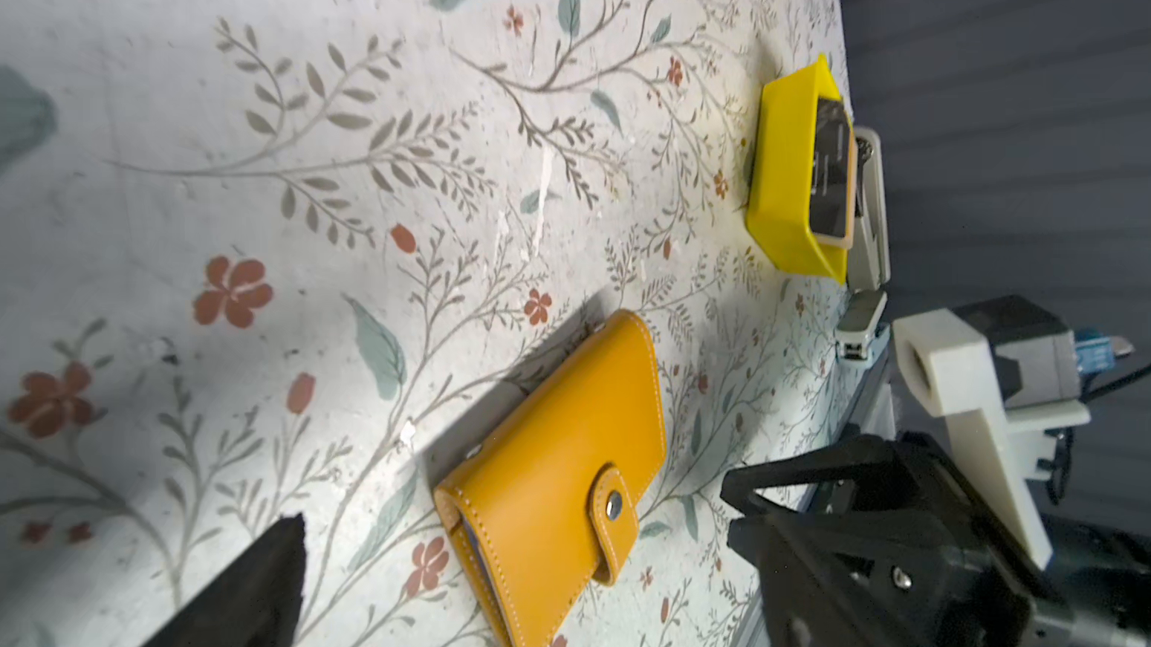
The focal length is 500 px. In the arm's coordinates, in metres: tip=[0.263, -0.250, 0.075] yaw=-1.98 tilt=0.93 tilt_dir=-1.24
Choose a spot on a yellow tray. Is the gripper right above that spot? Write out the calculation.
Yellow tray: at (779, 194)
Where the gripper would land: (361, 473)
Offset right in the picture ≈ 0.271 m
Offset up in the picture ≈ 0.113 m
Picture right, in the arm's axes = (cos(yaw), sin(yaw)) = (cos(-1.98), sin(-1.98)) = (-0.398, -0.917)
Picture up, in the arm's axes = (-sin(yaw), cos(yaw)) = (0.917, -0.398)
Move = offset right * picture right + offset up * picture up = 0.271 * (-0.398, -0.917) + 0.113 * (0.917, -0.398) = (-0.004, -0.293) m
New position = tip + move = (0.263, -0.250) + (-0.004, -0.293) = (0.259, -0.543) m
Distance to move = sqrt((-0.004)^2 + (-0.293)^2) = 0.293 m
Lined up (within 0.02 m)? 0.293 >= 0.02, so no
